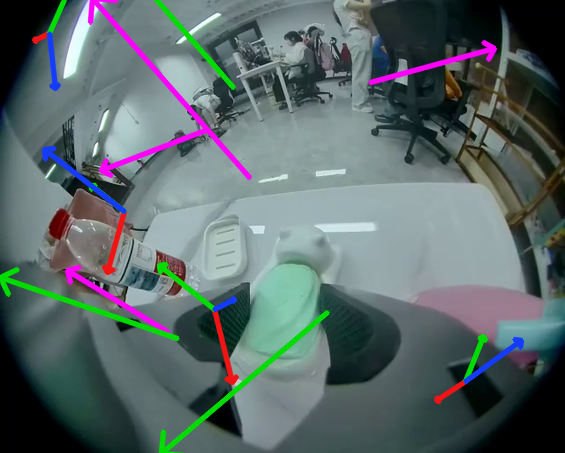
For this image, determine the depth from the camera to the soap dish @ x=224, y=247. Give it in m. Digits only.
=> 0.203
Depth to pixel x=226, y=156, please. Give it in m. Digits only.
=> 1.452
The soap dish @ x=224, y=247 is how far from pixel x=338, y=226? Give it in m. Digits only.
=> 0.180
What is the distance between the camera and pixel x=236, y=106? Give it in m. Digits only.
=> 3.393
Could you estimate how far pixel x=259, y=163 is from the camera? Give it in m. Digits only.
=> 1.119
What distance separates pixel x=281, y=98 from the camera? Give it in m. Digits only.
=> 1.739
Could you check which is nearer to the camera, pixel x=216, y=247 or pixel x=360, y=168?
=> pixel x=216, y=247
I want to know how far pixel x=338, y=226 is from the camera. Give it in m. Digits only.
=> 0.186
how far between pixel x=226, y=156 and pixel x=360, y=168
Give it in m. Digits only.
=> 1.459
